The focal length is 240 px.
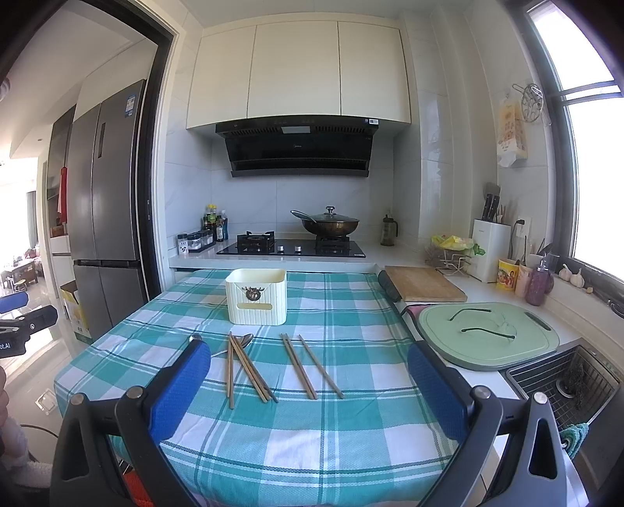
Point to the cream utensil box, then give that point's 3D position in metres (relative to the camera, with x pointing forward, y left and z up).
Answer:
(257, 296), at (0.620, 0.134, -0.071)

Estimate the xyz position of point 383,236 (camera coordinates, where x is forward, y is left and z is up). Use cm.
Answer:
(147.6, -48.4, 21.1)

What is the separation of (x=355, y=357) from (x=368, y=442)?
9.26 inches

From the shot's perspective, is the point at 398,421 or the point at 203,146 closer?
the point at 398,421

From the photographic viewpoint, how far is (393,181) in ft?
4.82

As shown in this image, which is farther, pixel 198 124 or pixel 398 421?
pixel 198 124

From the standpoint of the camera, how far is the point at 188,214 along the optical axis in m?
1.28

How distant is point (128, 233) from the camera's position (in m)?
1.02

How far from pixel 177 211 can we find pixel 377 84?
1.31m

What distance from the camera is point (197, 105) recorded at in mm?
1053

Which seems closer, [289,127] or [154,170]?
[154,170]

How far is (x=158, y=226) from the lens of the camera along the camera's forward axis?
100.2 centimetres

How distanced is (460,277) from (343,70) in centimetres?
121.5

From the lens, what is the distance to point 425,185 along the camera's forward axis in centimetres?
102.1

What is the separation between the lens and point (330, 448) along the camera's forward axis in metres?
0.28

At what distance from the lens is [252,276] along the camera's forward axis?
0.72 meters

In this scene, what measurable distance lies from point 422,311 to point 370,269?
0.52 m

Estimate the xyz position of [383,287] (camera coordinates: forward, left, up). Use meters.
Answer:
(0.858, -0.280, -0.064)
